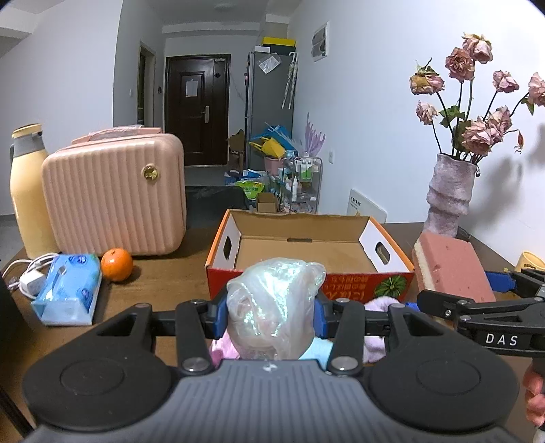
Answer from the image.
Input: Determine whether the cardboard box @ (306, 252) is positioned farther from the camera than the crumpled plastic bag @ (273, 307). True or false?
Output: true
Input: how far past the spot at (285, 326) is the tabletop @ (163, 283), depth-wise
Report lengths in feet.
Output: ~1.0 ft
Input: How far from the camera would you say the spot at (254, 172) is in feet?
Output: ~9.5 ft
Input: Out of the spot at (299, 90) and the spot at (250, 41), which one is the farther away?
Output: the spot at (250, 41)
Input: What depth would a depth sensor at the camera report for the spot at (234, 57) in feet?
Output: ~12.4 ft
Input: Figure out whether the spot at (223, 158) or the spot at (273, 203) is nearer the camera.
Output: the spot at (273, 203)
